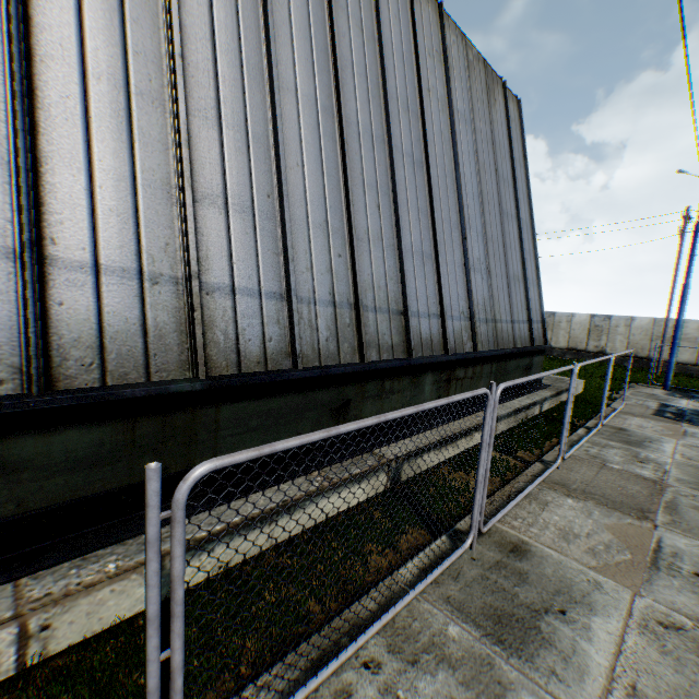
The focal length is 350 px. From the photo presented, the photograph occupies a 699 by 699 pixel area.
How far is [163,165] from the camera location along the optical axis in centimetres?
420

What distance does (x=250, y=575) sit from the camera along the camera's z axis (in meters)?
3.88

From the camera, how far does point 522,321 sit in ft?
39.2

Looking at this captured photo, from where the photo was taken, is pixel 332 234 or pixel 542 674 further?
pixel 332 234

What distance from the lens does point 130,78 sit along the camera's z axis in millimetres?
4027

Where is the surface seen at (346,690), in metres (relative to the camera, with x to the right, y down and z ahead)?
(-0.02, 2.71, 2.78)

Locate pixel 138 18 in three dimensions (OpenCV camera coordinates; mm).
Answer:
(-2506, -3931, 4145)

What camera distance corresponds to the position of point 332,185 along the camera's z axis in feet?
20.2

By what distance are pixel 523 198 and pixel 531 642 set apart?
13863mm

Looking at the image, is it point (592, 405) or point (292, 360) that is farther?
point (592, 405)

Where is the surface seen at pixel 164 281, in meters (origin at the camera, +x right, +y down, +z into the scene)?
(-2.17, -0.80, 4.09)

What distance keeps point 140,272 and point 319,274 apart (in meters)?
2.64

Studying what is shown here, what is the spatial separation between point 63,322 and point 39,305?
256mm

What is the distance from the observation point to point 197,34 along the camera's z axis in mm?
4645

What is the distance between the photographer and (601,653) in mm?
3240

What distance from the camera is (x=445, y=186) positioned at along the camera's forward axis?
9.00 m

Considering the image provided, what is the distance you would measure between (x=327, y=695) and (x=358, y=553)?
6.14ft

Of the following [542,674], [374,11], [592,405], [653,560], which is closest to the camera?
[542,674]

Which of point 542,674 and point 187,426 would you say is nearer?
point 542,674

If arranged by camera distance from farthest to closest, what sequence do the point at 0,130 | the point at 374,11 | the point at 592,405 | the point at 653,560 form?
the point at 592,405 → the point at 374,11 → the point at 653,560 → the point at 0,130

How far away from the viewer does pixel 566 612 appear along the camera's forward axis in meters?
3.67

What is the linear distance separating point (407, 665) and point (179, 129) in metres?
6.14

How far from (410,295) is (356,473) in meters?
3.93
